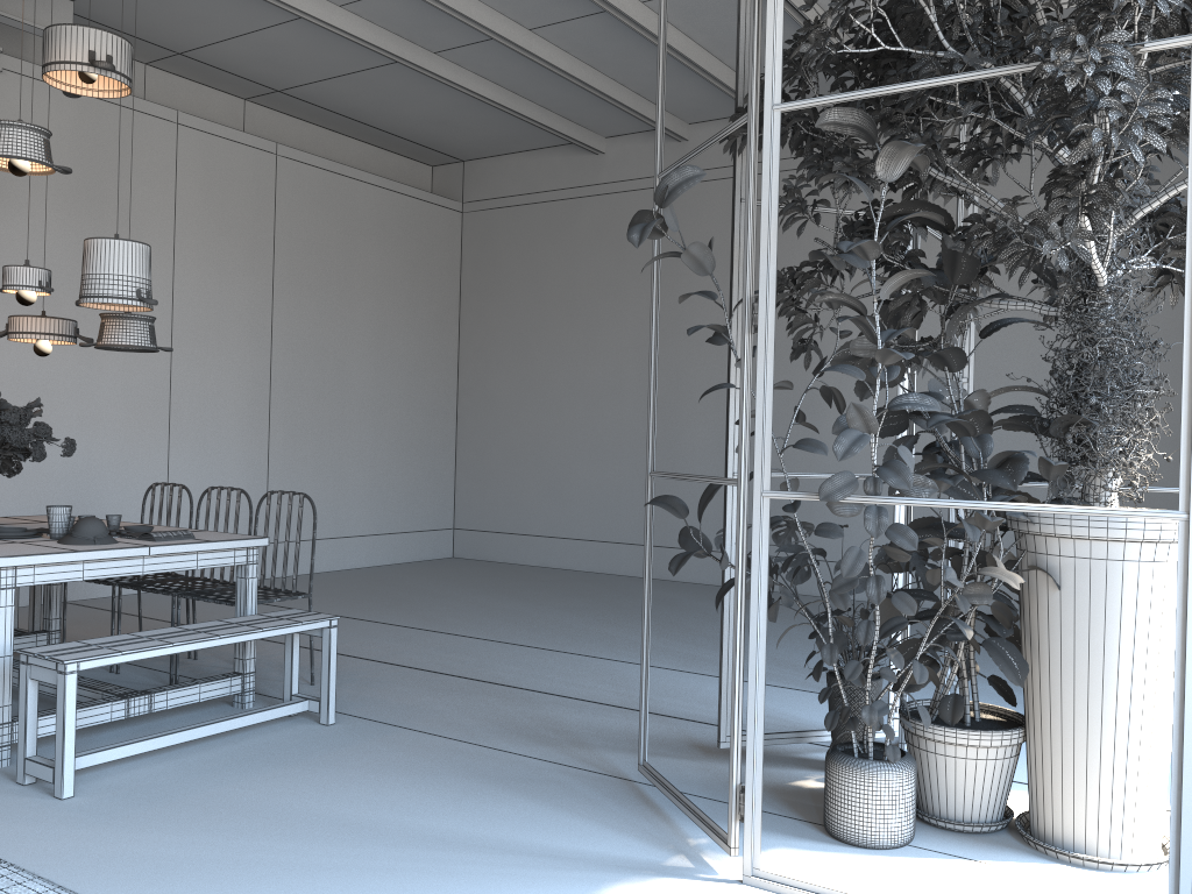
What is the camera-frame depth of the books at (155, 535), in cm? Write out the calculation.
Edges: (116, 535), (194, 535)
Actual size across the line of sight ≈ 34.8 cm
Size in the image = 194 - 116 = 78 px
Focal length ≈ 1030 px
Distance from the camera = focal length · actual size / size in the image = 1030 · 34.8 / 78 = 459.5 cm
